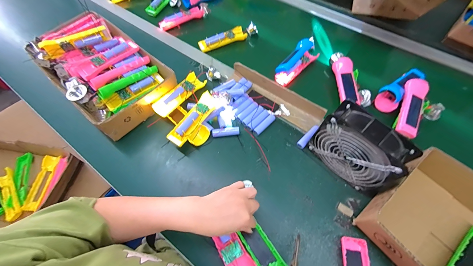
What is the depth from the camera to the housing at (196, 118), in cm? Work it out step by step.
Edges: (218, 99), (177, 146)
Real span across the view ~ 14.6 cm
Span in pixels = sqrt((218 - 177)**2 + (146 - 99)**2) = 62 px
Focal length ~ 200 px
Depth = focal length * real span / span in pixels = 200 * 14.6 / 62 = 47.1 cm
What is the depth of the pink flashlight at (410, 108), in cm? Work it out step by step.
Edges: (419, 78), (404, 136)
Real span across the view ~ 14.7 cm
Span in pixels = sqrt((419 - 404)**2 + (136 - 78)**2) = 60 px
Depth = focal length * real span / span in pixels = 200 * 14.7 / 60 = 49.0 cm
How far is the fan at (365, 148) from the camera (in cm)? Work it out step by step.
Edges: (323, 121), (402, 179)
Real span across the view ~ 19.3 cm
Span in pixels = sqrt((402 - 323)**2 + (179 - 121)**2) = 98 px
Depth = focal length * real span / span in pixels = 200 * 19.3 / 98 = 39.4 cm
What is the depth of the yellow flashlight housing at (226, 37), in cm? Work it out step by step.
Edges: (198, 47), (246, 31)
Real span across the view ~ 16.3 cm
Span in pixels = sqrt((246 - 198)**2 + (47 - 31)**2) = 51 px
Depth = focal length * real span / span in pixels = 200 * 16.3 / 51 = 63.9 cm
